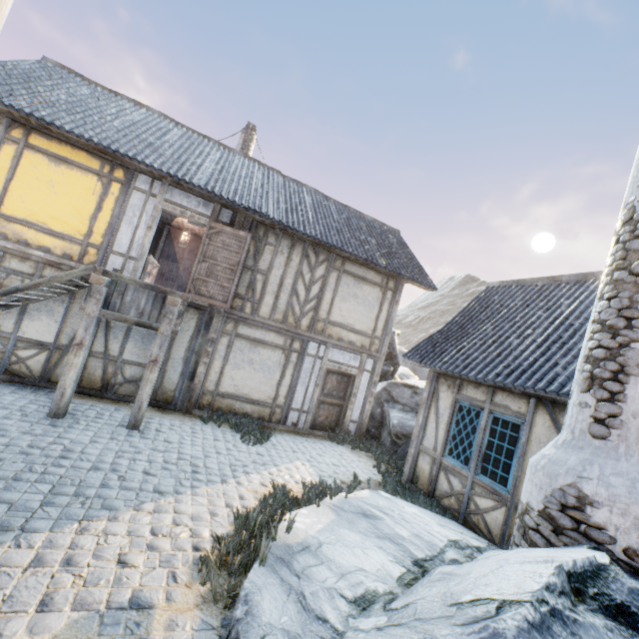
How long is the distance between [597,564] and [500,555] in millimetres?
925

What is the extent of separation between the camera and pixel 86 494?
424 centimetres

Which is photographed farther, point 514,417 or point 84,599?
point 514,417

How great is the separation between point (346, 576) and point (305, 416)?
6.83 meters

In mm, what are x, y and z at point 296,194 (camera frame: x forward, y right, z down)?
(11648, -855, -4568)

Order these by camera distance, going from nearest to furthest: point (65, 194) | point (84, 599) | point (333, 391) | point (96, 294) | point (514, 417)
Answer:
point (84, 599), point (514, 417), point (96, 294), point (65, 194), point (333, 391)

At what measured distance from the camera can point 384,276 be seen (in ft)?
36.6

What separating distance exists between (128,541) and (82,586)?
70 cm

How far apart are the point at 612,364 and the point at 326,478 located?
5.52 meters

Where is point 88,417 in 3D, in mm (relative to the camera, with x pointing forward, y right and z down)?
(6676, -4830, 2055)

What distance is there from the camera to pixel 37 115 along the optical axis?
23.1 ft

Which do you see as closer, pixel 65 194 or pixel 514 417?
pixel 514 417

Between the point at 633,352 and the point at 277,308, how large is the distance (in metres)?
7.83

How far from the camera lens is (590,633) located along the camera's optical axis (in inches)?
83.4

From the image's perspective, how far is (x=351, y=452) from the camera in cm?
952

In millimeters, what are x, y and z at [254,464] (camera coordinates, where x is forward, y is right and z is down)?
(6695, -1370, 3044)

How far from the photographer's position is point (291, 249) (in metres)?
9.85

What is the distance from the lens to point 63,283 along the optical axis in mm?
7734

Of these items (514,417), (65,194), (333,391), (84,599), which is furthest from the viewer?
(333,391)

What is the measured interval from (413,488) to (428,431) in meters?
1.37

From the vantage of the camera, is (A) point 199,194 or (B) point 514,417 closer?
(B) point 514,417

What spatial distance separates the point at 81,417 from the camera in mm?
6578

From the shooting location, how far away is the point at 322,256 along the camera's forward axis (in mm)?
10266
